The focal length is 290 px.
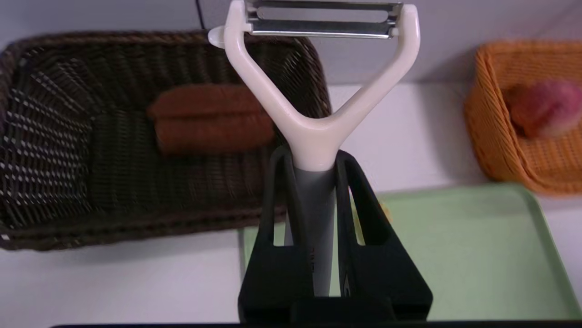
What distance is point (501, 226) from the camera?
0.369m

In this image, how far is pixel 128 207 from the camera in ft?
1.072

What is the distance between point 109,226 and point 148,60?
6.94 inches

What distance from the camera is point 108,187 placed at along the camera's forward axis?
0.332 metres

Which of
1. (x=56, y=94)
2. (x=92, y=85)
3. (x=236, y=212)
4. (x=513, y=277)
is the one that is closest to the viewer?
(x=236, y=212)

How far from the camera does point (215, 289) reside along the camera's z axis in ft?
1.040

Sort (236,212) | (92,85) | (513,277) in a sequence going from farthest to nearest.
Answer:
(513,277) → (92,85) → (236,212)

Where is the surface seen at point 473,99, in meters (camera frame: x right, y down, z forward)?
(0.240, -0.087, 0.381)

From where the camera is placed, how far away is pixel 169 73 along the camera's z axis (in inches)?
12.86

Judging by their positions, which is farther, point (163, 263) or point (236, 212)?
point (163, 263)

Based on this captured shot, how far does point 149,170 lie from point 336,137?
298mm

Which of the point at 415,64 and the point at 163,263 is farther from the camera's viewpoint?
the point at 415,64

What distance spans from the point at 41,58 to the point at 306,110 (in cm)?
26.3

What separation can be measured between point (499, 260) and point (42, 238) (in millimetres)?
473

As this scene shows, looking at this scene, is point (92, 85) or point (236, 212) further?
point (92, 85)

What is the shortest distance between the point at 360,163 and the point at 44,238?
0.330 metres

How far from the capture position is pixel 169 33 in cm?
29.3

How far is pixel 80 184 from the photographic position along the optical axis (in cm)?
31.8

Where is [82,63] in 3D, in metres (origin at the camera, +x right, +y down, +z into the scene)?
(-0.214, -0.105, 0.298)

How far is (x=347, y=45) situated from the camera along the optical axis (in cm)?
34.4

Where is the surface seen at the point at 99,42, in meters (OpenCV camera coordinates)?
(-0.186, -0.120, 0.283)

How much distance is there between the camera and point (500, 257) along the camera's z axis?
1.168ft

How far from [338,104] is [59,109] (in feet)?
1.082
